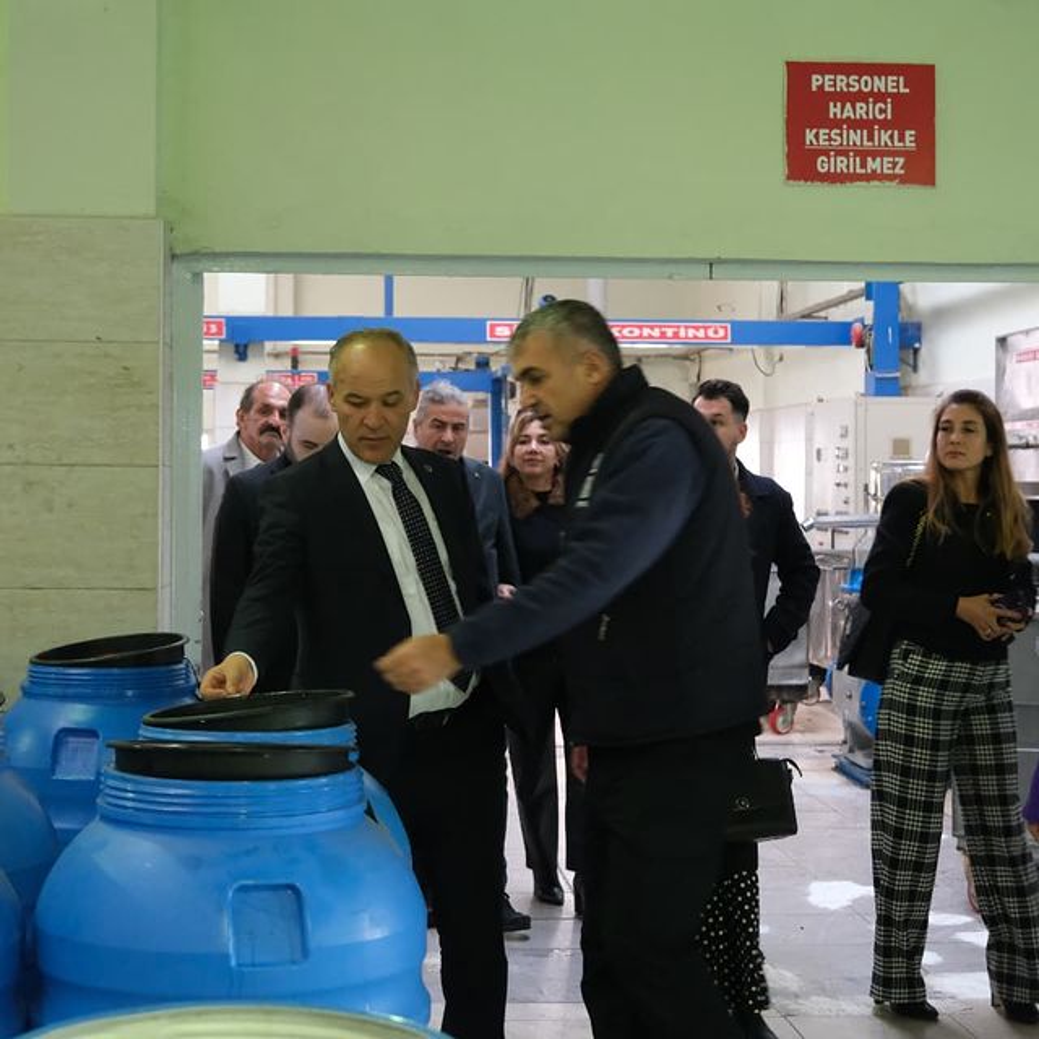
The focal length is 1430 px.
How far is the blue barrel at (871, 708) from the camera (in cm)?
636.7
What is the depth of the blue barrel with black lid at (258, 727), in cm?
181.5
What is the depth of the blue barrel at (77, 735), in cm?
218.4
